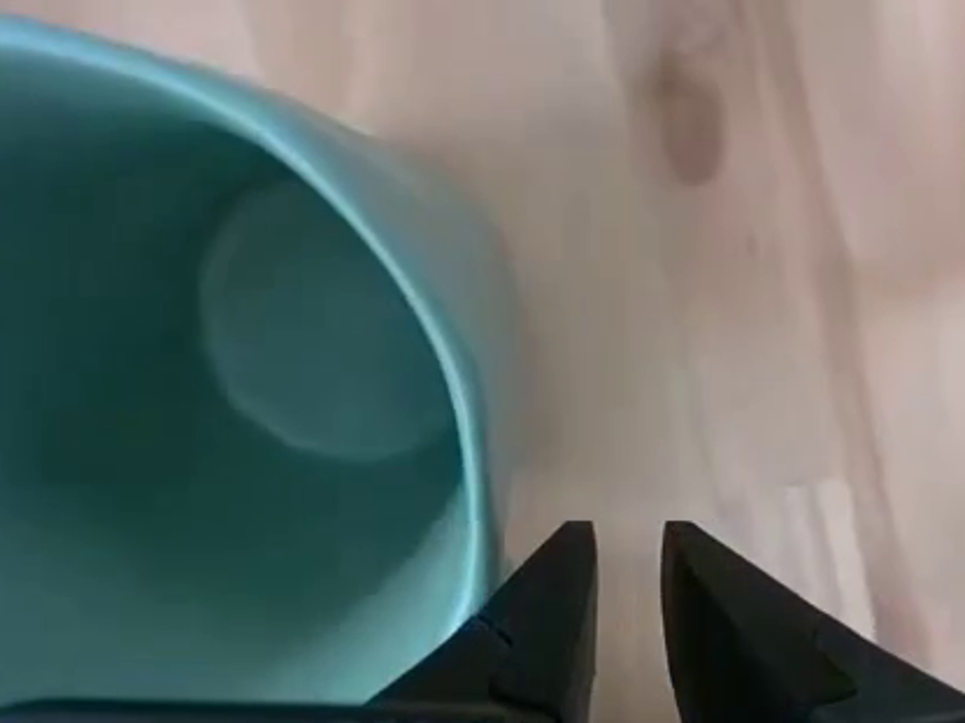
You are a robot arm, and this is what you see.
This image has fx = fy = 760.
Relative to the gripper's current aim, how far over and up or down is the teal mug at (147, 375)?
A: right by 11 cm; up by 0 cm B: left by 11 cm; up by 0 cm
B: left by 11 cm; up by 0 cm
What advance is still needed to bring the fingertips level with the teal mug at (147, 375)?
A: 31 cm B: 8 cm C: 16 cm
B: 8 cm
